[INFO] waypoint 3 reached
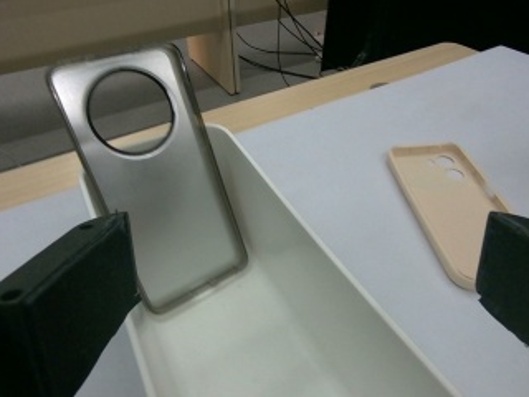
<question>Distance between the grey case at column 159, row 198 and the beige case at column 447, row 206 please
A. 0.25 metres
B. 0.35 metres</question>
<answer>A. 0.25 metres</answer>
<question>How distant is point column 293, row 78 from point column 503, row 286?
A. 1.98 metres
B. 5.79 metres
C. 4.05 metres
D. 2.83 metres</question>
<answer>A. 1.98 metres</answer>
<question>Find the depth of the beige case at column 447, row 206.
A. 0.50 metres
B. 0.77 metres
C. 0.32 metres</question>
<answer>C. 0.32 metres</answer>
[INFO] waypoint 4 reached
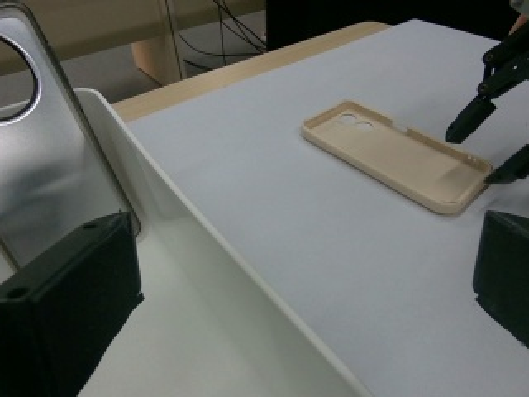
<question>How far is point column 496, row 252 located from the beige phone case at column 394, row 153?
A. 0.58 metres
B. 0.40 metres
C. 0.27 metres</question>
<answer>C. 0.27 metres</answer>
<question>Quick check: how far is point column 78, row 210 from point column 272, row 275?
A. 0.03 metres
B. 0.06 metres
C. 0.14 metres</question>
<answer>C. 0.14 metres</answer>
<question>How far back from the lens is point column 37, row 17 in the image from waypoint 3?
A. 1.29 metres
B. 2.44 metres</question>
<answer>A. 1.29 metres</answer>
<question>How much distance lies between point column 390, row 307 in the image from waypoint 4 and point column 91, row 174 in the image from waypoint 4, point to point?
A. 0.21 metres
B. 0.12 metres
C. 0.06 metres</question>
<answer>A. 0.21 metres</answer>
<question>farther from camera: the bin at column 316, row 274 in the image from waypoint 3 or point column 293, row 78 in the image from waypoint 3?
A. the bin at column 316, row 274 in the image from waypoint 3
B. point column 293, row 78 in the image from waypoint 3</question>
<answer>B. point column 293, row 78 in the image from waypoint 3</answer>
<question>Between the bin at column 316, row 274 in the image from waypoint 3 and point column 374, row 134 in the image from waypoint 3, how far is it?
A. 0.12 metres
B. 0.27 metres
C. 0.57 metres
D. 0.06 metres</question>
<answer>B. 0.27 metres</answer>
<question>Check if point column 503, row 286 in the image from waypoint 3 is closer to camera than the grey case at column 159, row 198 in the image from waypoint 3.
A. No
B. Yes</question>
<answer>B. Yes</answer>
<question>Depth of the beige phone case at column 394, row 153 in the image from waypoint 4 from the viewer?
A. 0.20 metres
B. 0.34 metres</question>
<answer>B. 0.34 metres</answer>
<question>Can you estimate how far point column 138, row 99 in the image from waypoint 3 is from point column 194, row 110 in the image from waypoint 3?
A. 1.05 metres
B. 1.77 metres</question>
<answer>B. 1.77 metres</answer>
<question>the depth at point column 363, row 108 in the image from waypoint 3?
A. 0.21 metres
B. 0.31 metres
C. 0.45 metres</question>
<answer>C. 0.45 metres</answer>
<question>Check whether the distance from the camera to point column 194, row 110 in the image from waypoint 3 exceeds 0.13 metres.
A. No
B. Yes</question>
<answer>B. Yes</answer>
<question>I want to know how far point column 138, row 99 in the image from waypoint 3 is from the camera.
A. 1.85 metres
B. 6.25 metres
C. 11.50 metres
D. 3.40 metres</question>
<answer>A. 1.85 metres</answer>
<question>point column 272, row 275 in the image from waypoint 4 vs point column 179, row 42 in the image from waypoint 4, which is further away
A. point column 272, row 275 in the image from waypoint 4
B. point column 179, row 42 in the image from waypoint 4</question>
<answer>B. point column 179, row 42 in the image from waypoint 4</answer>
